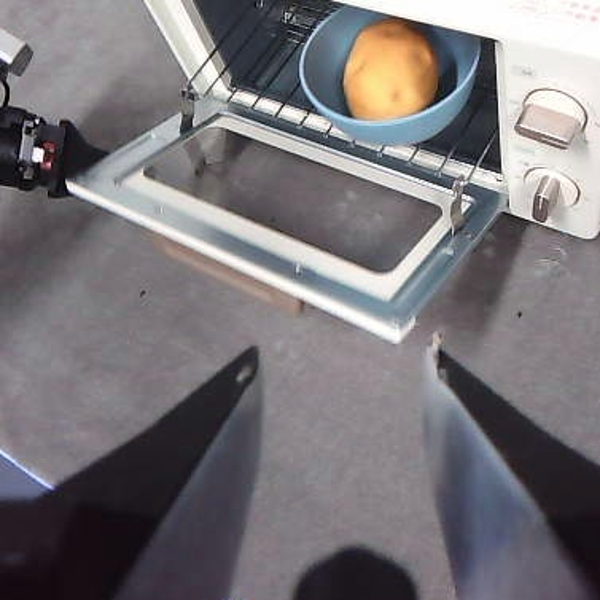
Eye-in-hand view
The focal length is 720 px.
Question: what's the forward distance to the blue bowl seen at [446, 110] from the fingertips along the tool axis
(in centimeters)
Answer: 33.5 cm.

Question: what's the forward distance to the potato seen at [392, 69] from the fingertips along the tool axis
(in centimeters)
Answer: 35.9 cm.

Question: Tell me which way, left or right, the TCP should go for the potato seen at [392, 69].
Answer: Right.

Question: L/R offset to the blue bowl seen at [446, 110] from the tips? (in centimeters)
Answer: 6.6 cm to the right.

